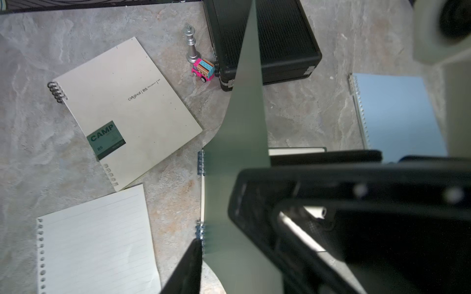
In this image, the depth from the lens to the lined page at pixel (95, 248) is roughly 27.5 centimeters.
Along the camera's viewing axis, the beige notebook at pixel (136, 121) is 33.2 centimeters out.
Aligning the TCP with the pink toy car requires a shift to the left.
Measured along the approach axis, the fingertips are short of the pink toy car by 30.6 centimeters.
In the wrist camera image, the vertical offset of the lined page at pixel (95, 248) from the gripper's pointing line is 17.3 centimeters down.
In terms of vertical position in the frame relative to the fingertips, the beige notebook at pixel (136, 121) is further up.
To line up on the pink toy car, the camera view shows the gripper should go up.
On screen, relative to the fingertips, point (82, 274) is lower.
